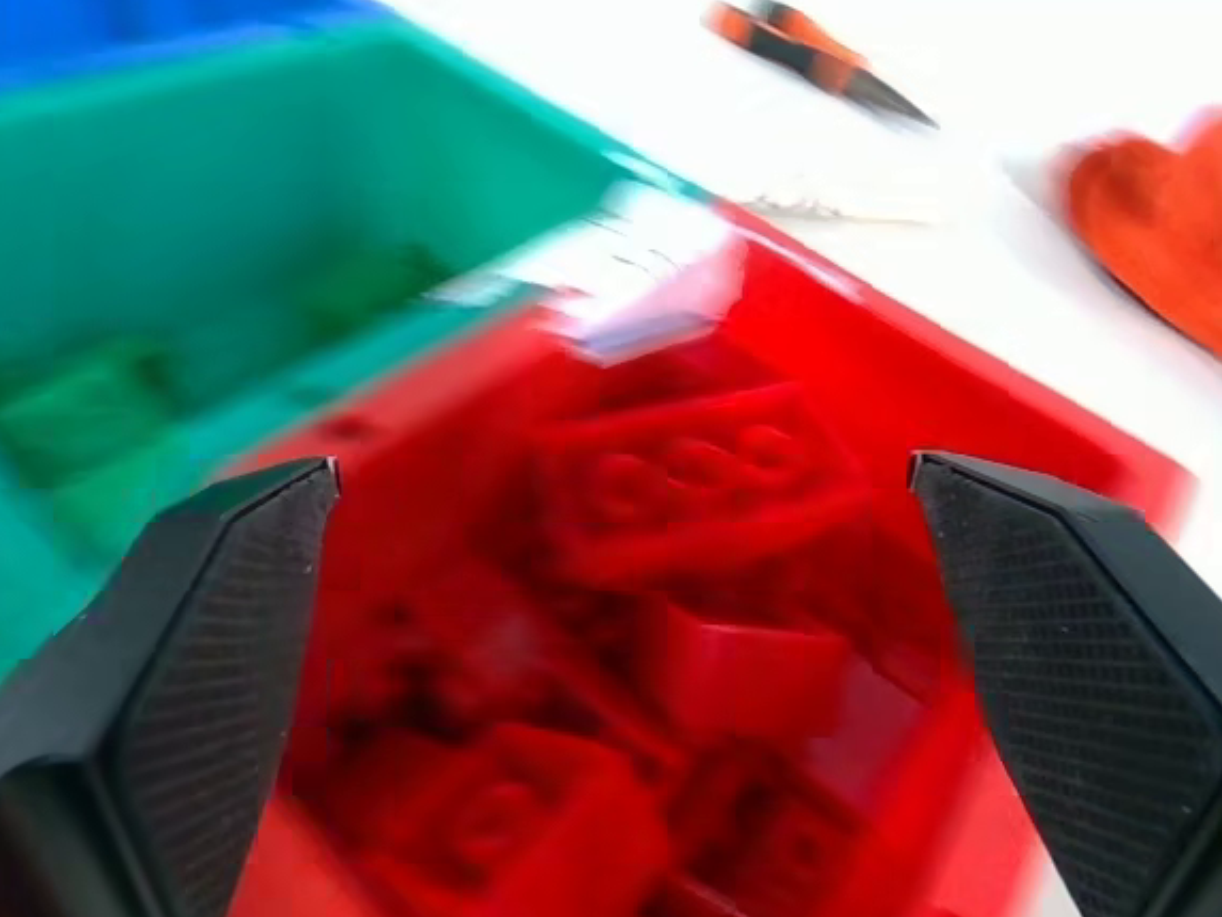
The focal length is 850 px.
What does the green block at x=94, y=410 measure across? roughly 0.034m
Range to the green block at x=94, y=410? roughly 0.199m
